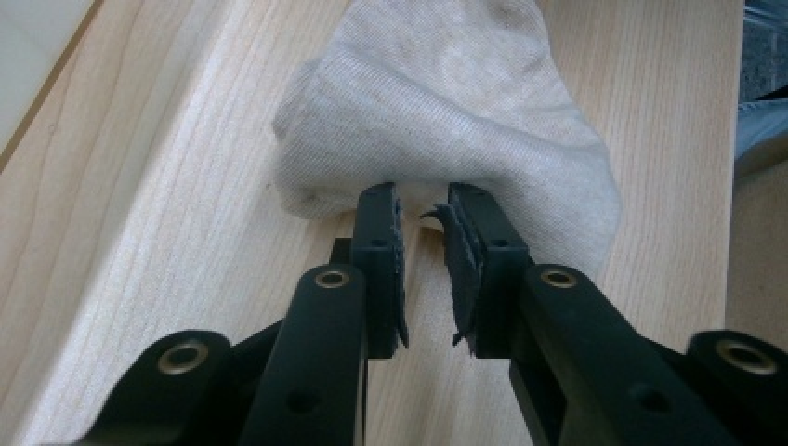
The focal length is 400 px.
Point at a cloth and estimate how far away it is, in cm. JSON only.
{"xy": [428, 106], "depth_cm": 8.5}
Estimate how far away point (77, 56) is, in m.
0.139
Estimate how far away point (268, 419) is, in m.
0.040
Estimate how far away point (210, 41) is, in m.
0.145
